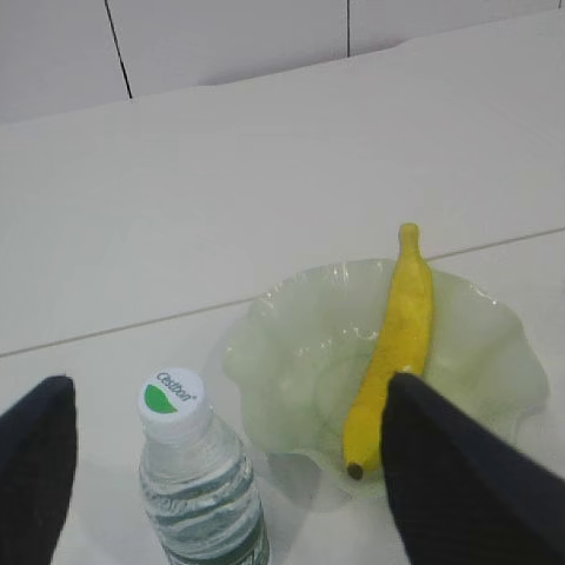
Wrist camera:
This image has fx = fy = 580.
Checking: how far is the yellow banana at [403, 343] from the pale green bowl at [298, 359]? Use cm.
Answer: Approx. 8.7 cm
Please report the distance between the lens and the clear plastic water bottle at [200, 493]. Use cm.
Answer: Approx. 27.3 cm
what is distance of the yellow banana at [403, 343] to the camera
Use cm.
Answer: Approx. 44.4 cm
